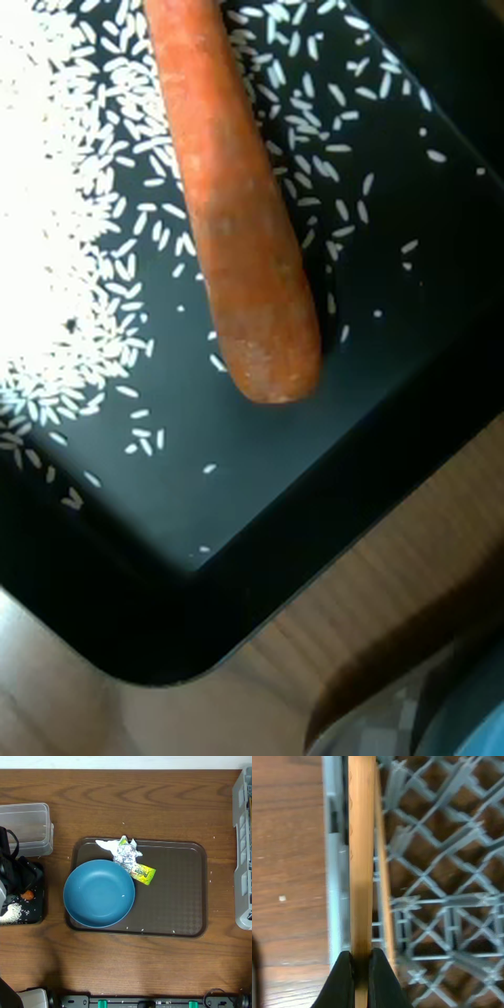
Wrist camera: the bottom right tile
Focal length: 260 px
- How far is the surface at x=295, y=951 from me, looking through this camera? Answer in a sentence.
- It's about 277 mm away.
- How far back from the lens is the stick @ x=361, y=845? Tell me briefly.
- Maybe 81 mm.
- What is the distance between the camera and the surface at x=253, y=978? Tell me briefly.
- Roughly 267 mm.
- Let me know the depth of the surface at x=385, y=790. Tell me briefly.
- About 283 mm.
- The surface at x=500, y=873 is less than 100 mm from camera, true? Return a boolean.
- False
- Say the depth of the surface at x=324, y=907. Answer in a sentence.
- It's about 284 mm away.
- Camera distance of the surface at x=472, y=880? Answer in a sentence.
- I'd estimate 278 mm.
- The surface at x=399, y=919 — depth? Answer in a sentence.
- I'd estimate 267 mm.
